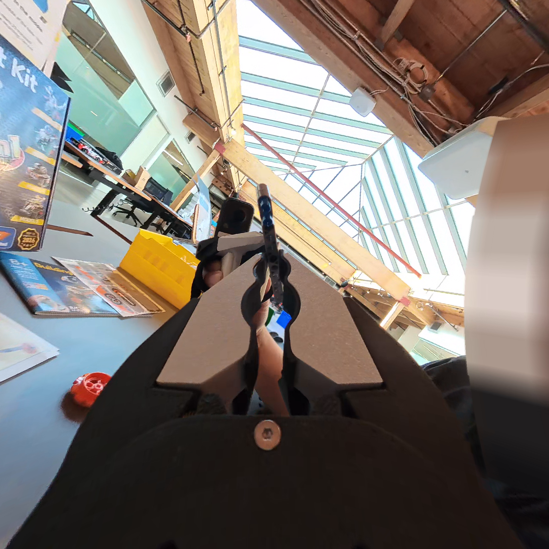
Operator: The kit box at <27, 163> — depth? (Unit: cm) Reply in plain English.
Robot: Around 28.1 centimetres.
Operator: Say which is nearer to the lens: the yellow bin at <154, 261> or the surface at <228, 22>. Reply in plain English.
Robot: The yellow bin at <154, 261> is closer.
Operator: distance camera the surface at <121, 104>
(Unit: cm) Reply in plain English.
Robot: Roughly 473.3 centimetres from the viewpoint.
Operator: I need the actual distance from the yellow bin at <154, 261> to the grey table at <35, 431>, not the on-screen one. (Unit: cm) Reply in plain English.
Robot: Looks like 40.9 centimetres.
